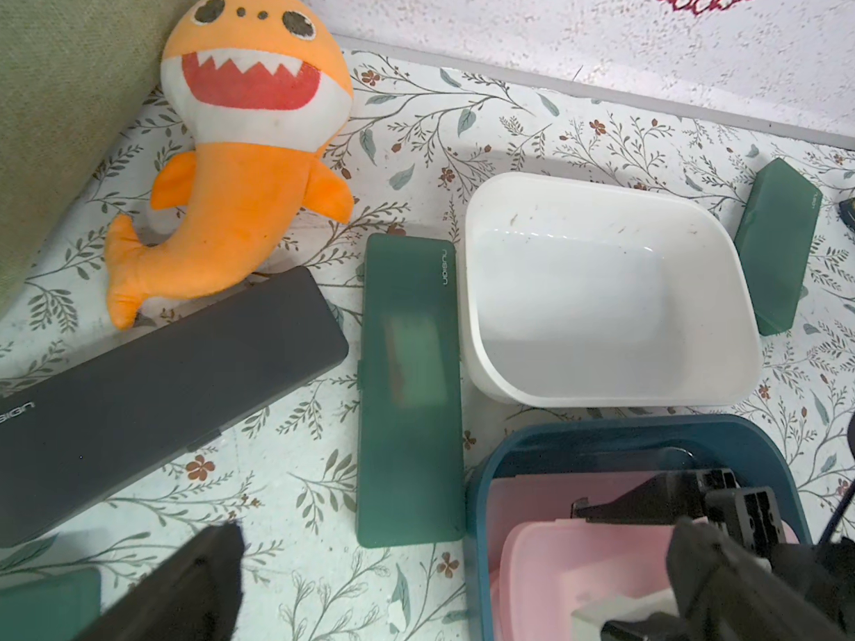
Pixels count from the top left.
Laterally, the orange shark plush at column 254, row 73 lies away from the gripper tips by 128 millimetres left.
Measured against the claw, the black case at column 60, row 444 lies left.
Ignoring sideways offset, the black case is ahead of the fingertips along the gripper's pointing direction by 123 millimetres.
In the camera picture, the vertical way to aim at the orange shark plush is up.
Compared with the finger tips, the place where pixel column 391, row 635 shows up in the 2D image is lower.
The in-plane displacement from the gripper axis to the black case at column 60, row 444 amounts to 217 millimetres left and 94 millimetres down.
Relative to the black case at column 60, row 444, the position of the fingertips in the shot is lower.
